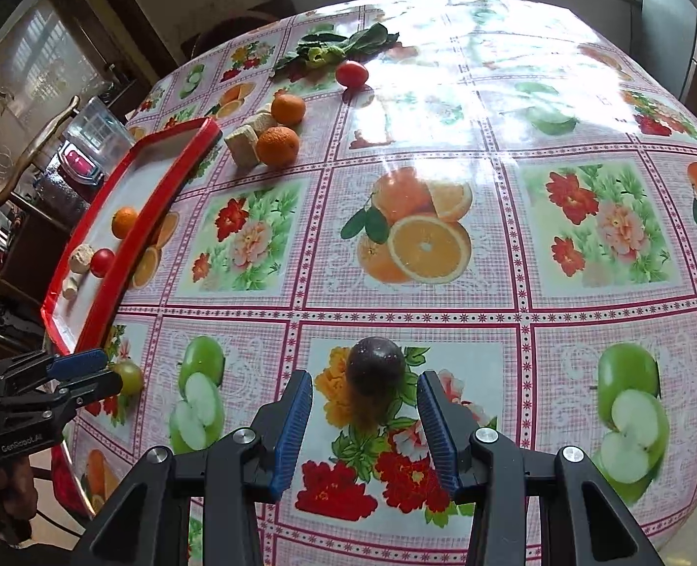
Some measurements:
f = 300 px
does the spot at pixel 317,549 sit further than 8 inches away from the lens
No

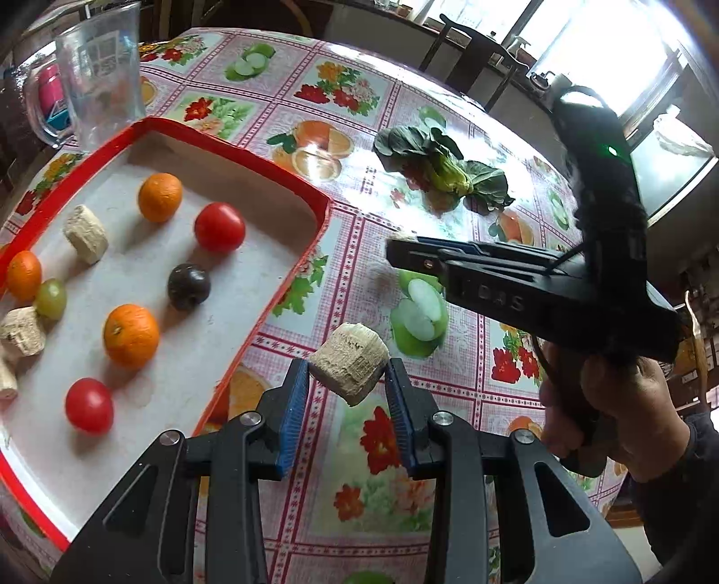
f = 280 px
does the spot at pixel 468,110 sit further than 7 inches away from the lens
Yes

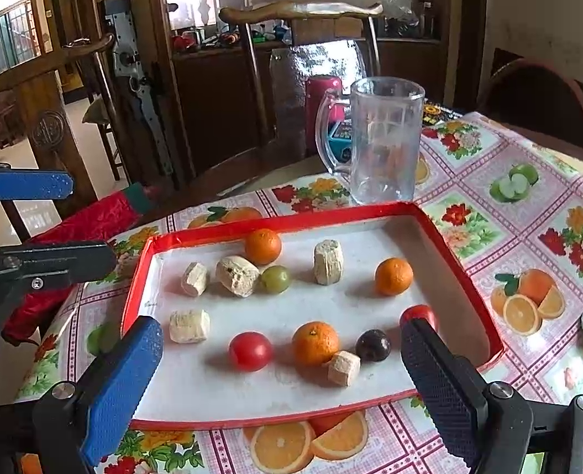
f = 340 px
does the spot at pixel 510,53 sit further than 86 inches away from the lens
No

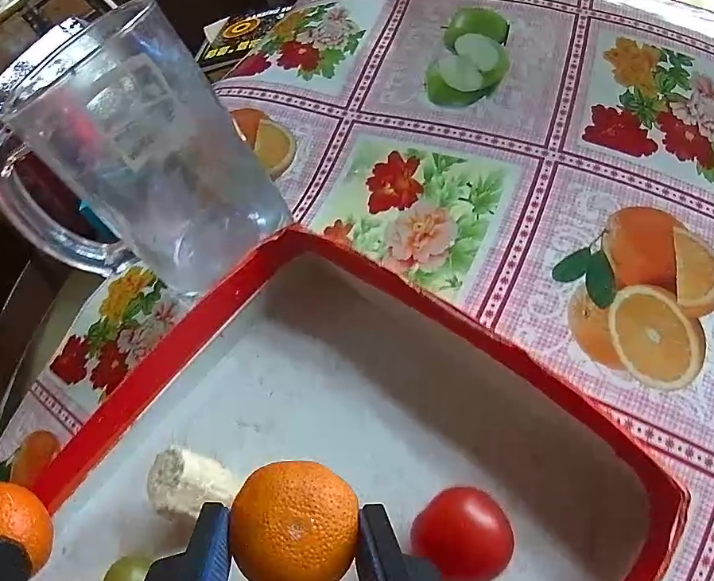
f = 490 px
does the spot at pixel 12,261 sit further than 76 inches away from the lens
No

